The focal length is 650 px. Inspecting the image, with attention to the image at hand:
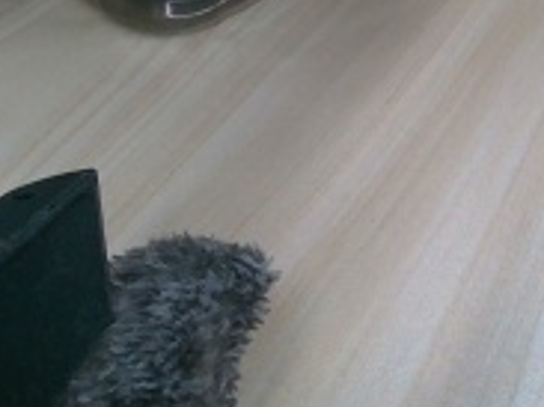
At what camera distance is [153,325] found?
0.120 metres

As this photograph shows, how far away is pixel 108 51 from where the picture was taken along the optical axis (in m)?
0.209

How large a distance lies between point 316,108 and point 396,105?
26 millimetres

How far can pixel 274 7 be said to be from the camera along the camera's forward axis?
22.4cm

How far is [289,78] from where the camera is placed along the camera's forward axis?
0.674 ft

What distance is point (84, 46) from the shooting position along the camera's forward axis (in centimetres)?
21.0

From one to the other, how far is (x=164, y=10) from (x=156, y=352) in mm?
126

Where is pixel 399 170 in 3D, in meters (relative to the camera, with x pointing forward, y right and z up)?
(0.187, 0.038, 0.010)

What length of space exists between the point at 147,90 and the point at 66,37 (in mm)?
35

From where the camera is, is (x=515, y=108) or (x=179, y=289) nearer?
(x=179, y=289)

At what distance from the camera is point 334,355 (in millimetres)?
157

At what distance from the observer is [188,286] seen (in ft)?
0.428

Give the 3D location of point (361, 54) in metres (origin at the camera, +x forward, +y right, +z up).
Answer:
(0.212, 0.030, 0.050)

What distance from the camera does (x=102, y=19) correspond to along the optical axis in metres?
0.217

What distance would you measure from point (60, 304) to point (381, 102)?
0.141 meters

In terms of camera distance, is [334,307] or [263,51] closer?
[334,307]

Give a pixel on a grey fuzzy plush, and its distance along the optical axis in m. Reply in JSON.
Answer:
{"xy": [167, 390], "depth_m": 0.113}

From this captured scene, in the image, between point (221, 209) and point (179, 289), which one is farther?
point (221, 209)
